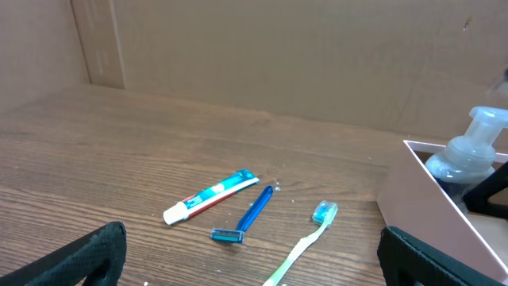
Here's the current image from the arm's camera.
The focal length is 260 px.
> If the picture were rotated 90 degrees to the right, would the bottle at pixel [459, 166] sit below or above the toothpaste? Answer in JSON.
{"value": "below"}
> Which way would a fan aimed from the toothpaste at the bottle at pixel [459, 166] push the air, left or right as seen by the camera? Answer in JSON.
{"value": "right"}
